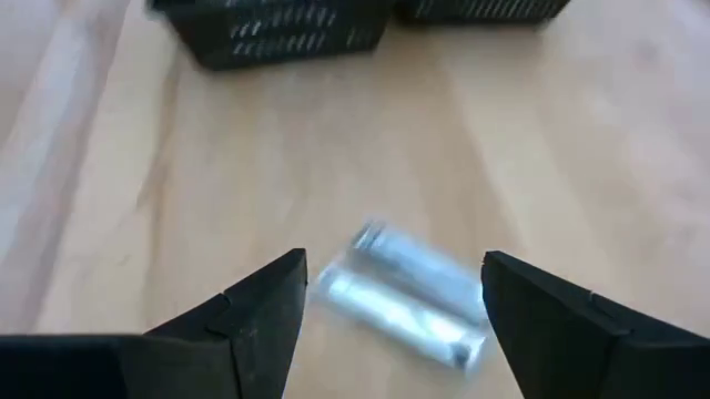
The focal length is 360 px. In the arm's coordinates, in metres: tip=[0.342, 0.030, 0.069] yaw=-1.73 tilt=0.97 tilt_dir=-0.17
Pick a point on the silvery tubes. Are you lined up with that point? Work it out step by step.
Silvery tubes: at (398, 297)
Spot straight below the gripper: (376, 325)
Gap right in the picture ≈ 0.010 m
Gap up in the picture ≈ 0.013 m
Picture right, in the arm's axes = (cos(yaw), sin(yaw)) = (cos(-1.73), sin(-1.73)) = (-0.159, -0.987)
Picture up, in the arm's axes = (-sin(yaw), cos(yaw)) = (0.987, -0.159)
Move = gap right × picture right + gap up × picture up = 0.010 × (-0.159, -0.987) + 0.013 × (0.987, -0.159) = (0.011, -0.012) m
Target = tip + move = (0.342, 0.030) + (0.011, -0.012) = (0.353, 0.018) m
Distance to move = √(0.011² + (-0.012)²) = 0.016 m
Lined up (within 0.02 m)? 0.016 < 0.02, so yes
